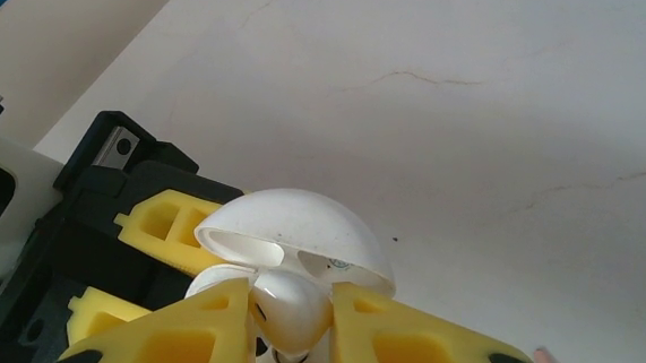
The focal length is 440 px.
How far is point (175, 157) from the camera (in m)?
0.174
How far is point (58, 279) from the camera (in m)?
0.129
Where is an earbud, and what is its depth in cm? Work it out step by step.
Location: (291, 309)
Opposite edges: (272, 270), (311, 347)
Size in the image = √((311 − 272)² + (347 − 270)²) = 86 px
Actual size ≈ 1.6 cm
Depth = focal length × actual size ÷ size in the image = 440 × 1.6 ÷ 86 = 8.2 cm
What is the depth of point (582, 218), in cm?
26.3
